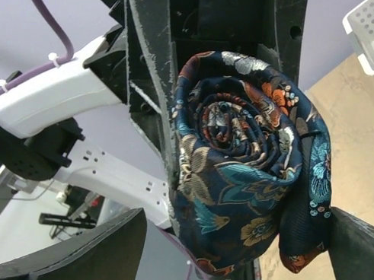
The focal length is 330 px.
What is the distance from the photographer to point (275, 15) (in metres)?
0.170

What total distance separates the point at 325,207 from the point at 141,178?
45.1 cm

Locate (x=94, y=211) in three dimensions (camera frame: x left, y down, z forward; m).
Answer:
(0.475, 0.378, 1.841)

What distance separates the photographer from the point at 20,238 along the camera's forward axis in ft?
9.236

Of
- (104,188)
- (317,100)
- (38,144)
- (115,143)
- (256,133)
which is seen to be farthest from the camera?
(115,143)

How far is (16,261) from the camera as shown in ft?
0.280

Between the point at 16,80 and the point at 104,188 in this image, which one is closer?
the point at 16,80

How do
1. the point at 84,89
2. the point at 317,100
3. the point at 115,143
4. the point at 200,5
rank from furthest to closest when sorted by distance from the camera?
1. the point at 115,143
2. the point at 317,100
3. the point at 84,89
4. the point at 200,5

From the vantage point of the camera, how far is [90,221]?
1.917 metres

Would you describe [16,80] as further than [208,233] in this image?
Yes

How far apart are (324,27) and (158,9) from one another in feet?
1.947

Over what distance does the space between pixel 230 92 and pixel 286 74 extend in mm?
39

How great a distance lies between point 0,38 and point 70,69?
504mm

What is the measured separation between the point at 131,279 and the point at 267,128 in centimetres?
8.2

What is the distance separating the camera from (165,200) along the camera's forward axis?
0.558m

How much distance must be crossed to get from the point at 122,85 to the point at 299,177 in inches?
9.59

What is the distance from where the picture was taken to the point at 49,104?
395 millimetres

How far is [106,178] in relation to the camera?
1.704ft

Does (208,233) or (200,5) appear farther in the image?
(200,5)

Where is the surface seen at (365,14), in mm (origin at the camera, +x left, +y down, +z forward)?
(-339, -240, 575)

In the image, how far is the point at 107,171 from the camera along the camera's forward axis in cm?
52.4

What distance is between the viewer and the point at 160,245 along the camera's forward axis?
2.863ft

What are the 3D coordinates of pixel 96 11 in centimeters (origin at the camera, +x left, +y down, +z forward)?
(17.9, -25.8, 68.7)
